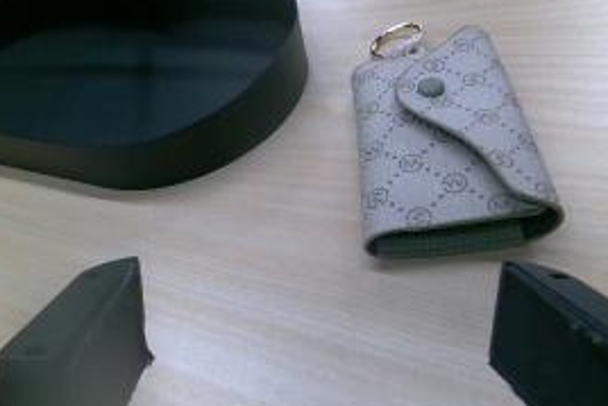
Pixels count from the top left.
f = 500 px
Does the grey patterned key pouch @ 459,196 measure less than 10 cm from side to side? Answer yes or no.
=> Yes
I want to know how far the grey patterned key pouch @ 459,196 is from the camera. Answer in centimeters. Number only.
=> 16.9
